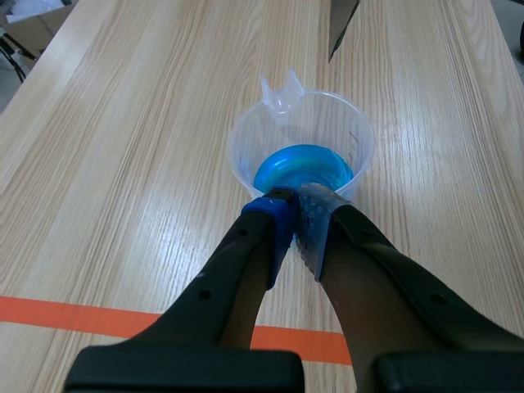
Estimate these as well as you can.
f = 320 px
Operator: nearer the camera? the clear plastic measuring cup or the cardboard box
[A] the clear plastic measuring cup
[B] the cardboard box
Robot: A
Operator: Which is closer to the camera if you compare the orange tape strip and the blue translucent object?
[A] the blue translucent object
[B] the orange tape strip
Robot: B
